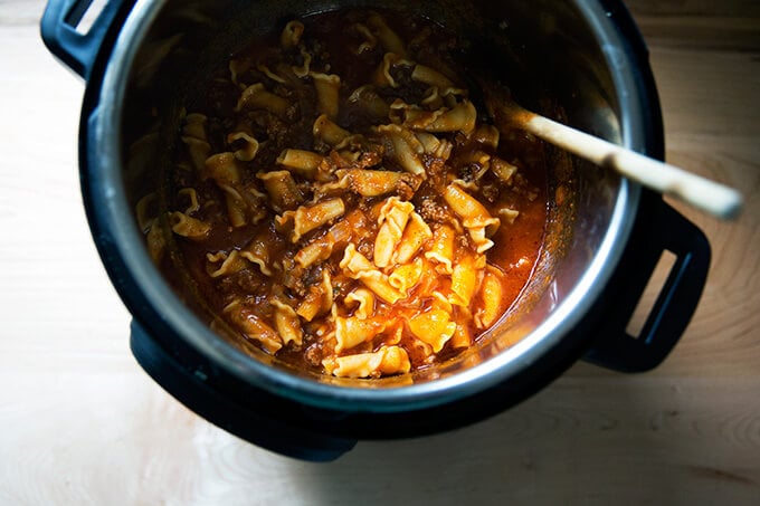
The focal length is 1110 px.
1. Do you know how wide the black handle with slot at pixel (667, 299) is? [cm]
4.5 cm
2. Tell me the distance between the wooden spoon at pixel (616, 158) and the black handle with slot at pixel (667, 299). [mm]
84 mm
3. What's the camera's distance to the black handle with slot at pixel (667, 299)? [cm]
58.0 cm
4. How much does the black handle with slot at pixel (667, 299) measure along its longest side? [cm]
8.5 cm
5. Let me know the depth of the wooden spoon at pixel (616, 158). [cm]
55.2 cm
